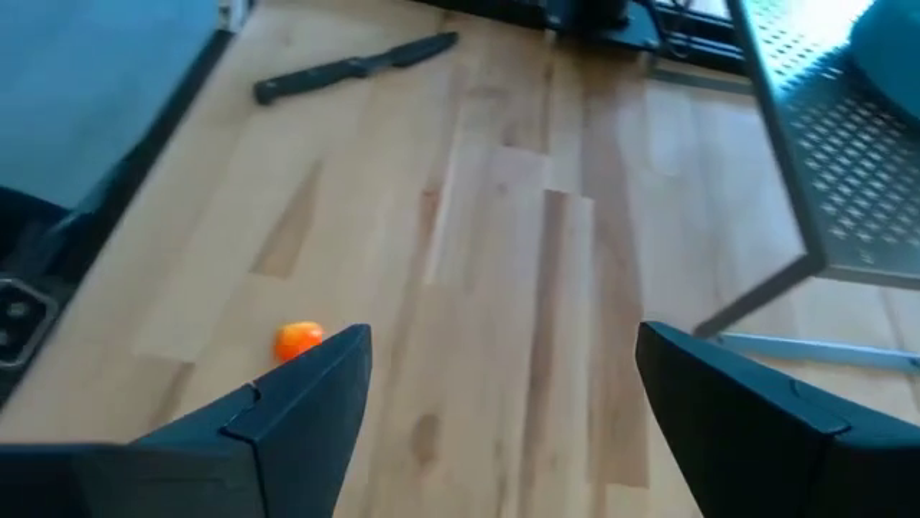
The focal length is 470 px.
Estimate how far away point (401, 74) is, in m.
0.458
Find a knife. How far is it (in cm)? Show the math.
Position in the image: (355, 66)
Edge pixels: (253, 95), (457, 40)
Apparent size = sqrt((457 - 253)^2 + (95 - 40)^2) = 211 px
Physical size: about 21.1 cm
Depth = focal length * physical size / apparent size = 470 * 21.1 / 211 = 47.0 cm
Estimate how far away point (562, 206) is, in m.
0.409
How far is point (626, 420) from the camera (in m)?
0.327
